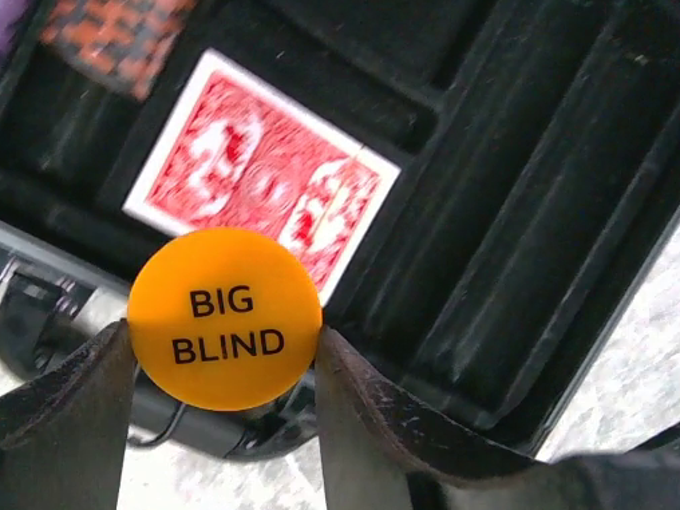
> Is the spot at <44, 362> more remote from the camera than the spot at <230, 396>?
yes
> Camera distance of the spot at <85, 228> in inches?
7.3 in, roughly.
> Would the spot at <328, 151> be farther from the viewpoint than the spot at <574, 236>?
no
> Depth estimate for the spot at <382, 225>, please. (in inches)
The camera is 9.6 in from the spot at <382, 225>.
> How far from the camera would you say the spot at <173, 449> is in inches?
Close to 10.1 in.
